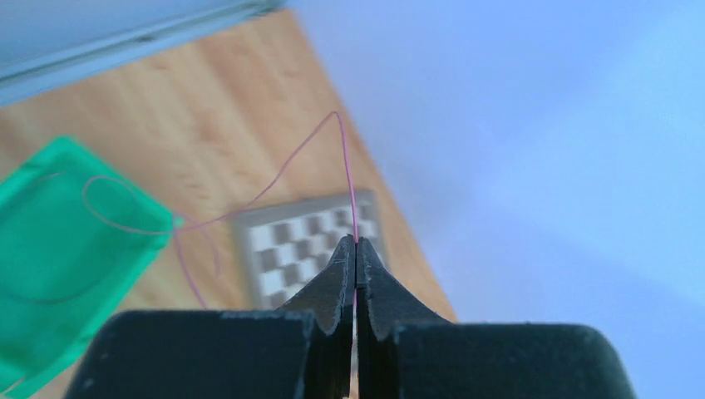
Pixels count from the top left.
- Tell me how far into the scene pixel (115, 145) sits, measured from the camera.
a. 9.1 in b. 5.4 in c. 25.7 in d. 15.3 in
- d. 15.3 in
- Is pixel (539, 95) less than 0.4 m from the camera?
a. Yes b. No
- b. No
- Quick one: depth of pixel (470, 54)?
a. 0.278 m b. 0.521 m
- b. 0.521 m
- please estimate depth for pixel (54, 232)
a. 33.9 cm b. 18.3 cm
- a. 33.9 cm
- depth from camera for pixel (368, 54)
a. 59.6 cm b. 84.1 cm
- a. 59.6 cm
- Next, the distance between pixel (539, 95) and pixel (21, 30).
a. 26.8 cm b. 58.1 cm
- b. 58.1 cm
